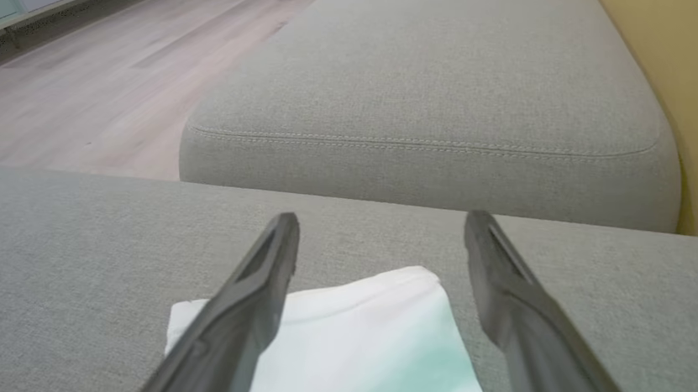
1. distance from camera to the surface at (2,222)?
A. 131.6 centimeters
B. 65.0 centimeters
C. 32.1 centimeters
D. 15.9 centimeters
C.
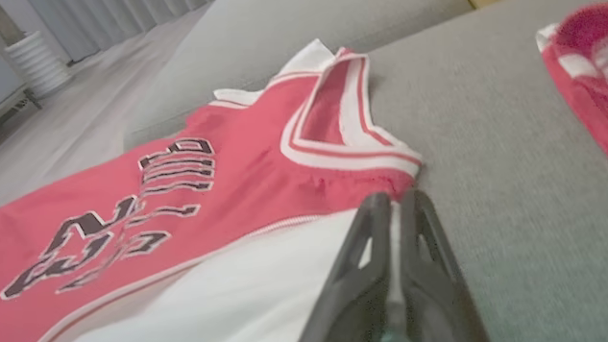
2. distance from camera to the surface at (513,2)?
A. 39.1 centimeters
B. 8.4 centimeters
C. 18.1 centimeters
A.
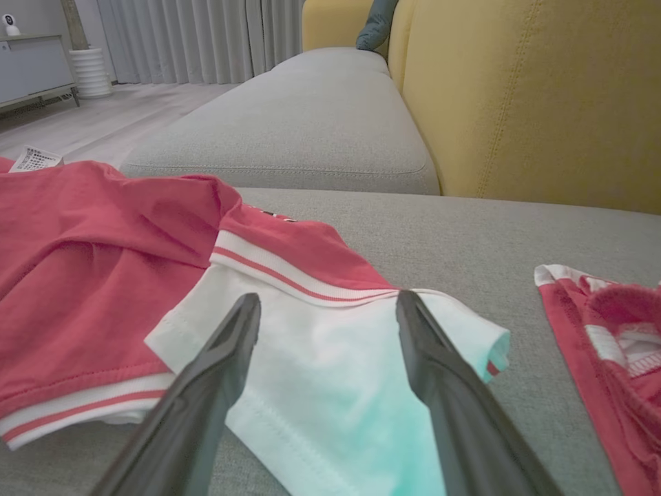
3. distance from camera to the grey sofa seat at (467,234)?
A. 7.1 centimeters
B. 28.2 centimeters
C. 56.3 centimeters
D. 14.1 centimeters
B.
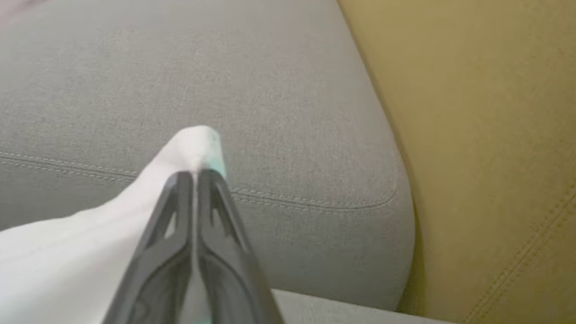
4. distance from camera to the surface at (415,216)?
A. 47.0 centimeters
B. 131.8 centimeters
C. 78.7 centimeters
A.
